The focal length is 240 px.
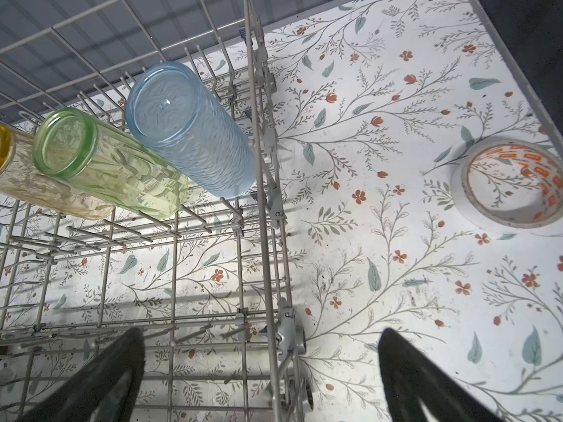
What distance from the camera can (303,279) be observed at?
0.295m

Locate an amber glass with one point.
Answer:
(28,175)

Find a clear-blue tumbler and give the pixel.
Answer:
[191,127]

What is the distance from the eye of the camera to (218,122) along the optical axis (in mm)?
198

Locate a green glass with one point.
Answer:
(111, 165)

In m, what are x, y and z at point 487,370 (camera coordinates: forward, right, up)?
(0.243, 0.192, -0.140)

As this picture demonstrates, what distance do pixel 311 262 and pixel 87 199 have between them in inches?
11.75

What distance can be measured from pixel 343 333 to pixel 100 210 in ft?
1.146

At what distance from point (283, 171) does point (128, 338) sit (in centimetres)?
28.2

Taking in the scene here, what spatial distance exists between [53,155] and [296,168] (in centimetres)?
26.3

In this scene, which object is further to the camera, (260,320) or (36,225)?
(36,225)

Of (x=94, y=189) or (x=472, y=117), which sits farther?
(x=472, y=117)

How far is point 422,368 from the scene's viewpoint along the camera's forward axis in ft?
0.258

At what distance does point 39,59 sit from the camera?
1.393 feet

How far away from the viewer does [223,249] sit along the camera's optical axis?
325 mm

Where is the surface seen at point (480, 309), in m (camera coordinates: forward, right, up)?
(0.257, 0.197, -0.092)

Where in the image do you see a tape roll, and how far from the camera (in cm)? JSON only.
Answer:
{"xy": [514, 183], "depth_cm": 28.3}

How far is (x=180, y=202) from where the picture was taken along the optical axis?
0.312 m

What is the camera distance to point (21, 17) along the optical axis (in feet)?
1.181

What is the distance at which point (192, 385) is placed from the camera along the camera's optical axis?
0.283 metres
